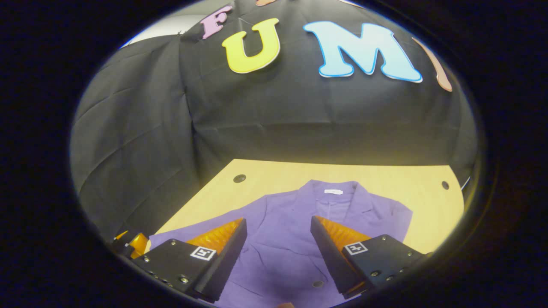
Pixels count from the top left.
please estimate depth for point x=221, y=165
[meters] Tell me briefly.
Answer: Along the camera's viewing axis, point x=221, y=165 is 0.868 m out.
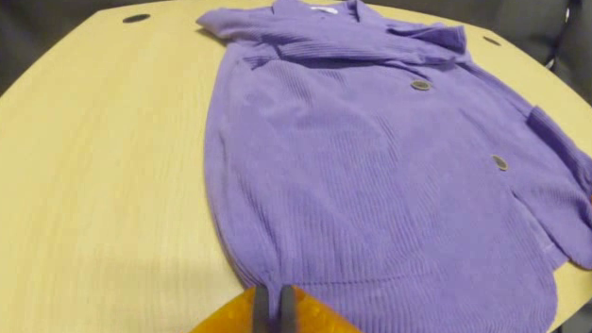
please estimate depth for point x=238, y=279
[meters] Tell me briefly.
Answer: Along the camera's viewing axis, point x=238, y=279 is 0.156 m out.
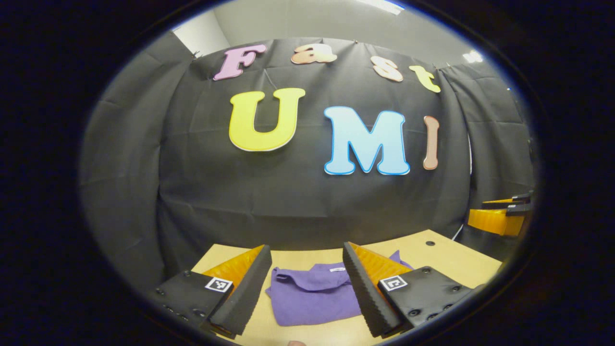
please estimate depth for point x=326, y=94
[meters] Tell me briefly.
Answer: Along the camera's viewing axis, point x=326, y=94 is 0.577 m out.
